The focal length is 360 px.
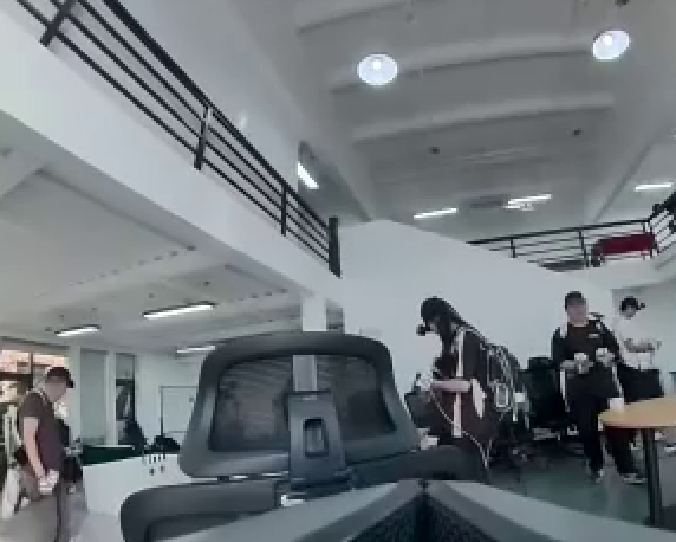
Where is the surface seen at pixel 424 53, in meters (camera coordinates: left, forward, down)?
(-1.249, 5.245, -3.573)

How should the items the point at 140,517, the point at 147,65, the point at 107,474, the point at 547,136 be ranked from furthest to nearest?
the point at 547,136 > the point at 107,474 > the point at 147,65 > the point at 140,517

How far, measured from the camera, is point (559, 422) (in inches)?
127.34

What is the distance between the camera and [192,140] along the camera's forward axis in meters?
2.892

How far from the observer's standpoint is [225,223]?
289.4 cm

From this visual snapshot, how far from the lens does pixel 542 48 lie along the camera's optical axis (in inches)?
189.28

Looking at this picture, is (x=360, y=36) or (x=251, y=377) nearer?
(x=251, y=377)

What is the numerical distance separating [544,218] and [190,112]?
901.7cm

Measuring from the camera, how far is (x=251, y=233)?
127.11 inches

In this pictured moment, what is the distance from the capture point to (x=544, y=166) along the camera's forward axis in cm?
760.4

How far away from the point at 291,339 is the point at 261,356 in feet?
0.155

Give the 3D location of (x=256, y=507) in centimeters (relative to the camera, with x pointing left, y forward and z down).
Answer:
(11.1, 38.5, 28.3)

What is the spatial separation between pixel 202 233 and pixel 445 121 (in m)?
5.693

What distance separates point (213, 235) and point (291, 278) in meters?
1.270

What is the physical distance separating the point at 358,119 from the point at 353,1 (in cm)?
249.5

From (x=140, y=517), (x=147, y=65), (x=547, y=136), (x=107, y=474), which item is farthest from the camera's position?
(x=547, y=136)

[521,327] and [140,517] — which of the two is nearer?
[140,517]

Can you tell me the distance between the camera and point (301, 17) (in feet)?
15.174

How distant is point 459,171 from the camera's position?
26.407 ft

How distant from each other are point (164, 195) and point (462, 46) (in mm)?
5144

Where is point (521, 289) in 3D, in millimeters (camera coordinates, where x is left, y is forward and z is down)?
(-2455, 4349, 225)

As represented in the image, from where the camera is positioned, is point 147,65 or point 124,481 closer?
point 147,65

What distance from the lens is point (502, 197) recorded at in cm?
883.6
